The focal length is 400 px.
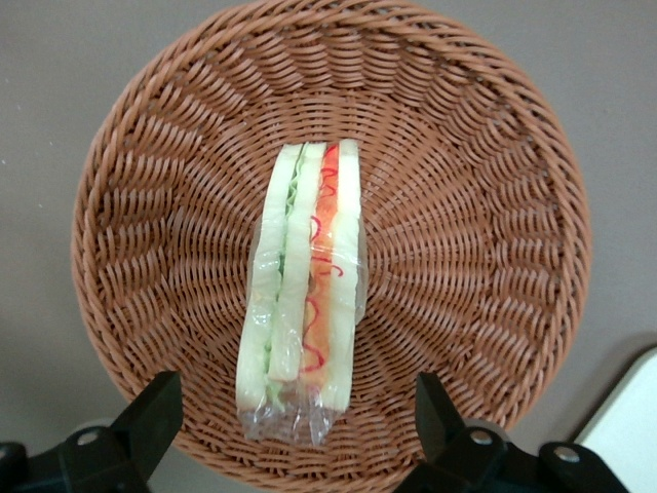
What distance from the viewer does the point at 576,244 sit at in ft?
0.715

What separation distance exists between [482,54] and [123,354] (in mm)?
262

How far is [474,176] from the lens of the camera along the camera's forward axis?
0.256 m

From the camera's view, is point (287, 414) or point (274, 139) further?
point (274, 139)

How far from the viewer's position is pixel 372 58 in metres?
0.220

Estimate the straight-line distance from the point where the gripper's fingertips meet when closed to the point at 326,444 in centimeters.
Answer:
13.1

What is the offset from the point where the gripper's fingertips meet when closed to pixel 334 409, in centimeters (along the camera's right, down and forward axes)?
(1.3, 1.2, -0.2)

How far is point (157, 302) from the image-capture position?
0.267 metres

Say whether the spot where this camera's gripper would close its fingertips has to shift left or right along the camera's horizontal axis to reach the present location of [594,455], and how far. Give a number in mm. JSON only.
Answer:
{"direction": "right", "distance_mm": 76}

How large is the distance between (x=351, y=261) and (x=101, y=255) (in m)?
0.150

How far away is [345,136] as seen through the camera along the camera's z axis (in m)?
0.247

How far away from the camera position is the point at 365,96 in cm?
24.6

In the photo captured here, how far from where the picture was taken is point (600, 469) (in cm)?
9.1

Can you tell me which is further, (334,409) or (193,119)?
(193,119)

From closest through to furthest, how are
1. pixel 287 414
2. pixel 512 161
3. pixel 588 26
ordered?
pixel 287 414, pixel 512 161, pixel 588 26

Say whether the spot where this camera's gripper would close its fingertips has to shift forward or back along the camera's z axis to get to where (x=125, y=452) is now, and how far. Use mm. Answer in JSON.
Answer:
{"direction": "back", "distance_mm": 55}

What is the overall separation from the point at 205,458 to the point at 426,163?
230 mm

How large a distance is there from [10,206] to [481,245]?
1.061 feet

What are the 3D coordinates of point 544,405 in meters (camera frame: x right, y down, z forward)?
(0.160, 0.115, 0.297)

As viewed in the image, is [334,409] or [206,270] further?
[206,270]

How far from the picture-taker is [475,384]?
255mm

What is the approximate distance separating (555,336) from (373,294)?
0.361 feet

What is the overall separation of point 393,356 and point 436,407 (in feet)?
0.523

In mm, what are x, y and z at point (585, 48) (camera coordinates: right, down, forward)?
(162, -129, 252)

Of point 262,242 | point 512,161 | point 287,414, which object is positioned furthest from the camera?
point 512,161

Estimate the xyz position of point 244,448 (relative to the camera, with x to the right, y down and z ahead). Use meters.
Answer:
(-0.056, 0.128, 0.258)

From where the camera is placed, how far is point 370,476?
252mm
